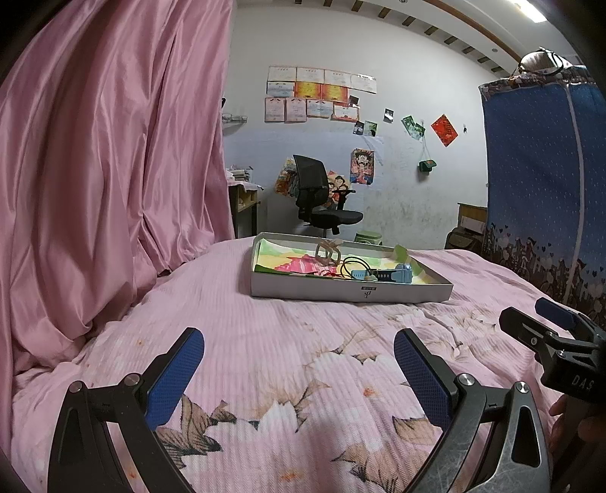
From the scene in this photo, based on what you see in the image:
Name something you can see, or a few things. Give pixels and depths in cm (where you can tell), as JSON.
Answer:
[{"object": "black hair tie", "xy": [350, 266]}, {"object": "black office chair", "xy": [322, 197]}, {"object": "pink satin curtain", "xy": [106, 171]}, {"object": "blue fabric wardrobe", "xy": [545, 182]}, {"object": "light blue watch", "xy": [386, 274], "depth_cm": 38.0}, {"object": "shallow white box lid", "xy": [352, 293], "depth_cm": 32.4}]

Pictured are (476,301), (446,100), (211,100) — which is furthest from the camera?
(446,100)

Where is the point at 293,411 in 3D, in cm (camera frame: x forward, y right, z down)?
(12.5, -0.4, 9.2)

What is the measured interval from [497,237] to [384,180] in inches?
54.99

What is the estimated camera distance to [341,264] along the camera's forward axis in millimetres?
491

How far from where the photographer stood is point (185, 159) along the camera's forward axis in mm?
939

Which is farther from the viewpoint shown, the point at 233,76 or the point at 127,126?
the point at 233,76

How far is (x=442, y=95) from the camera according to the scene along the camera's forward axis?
191.3cm

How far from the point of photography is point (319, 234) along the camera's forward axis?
230.8 cm

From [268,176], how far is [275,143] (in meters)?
0.347

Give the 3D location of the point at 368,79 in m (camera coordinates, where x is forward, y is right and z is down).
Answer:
(1.863, 0.752, -2.004)

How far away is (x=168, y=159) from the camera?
0.831 meters

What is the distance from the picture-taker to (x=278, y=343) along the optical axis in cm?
19.7

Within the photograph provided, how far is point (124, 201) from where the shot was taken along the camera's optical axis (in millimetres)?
457

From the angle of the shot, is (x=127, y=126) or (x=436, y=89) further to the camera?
(x=436, y=89)

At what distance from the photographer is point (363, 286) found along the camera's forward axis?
322 millimetres

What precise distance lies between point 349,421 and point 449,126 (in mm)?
3188

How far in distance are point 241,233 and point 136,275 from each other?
73.72 inches
